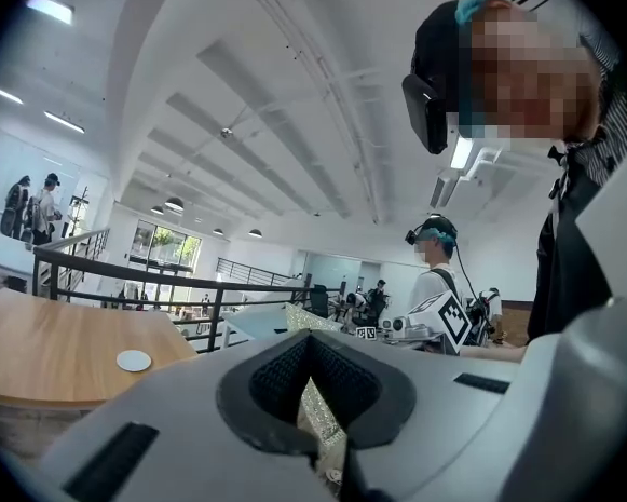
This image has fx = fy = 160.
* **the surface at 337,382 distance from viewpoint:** 3.0 in
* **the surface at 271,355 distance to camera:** 2.8 in
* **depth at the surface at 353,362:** 2.6 in
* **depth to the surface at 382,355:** 2.6 in
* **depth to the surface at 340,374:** 2.9 in
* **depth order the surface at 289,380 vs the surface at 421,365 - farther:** the surface at 289,380
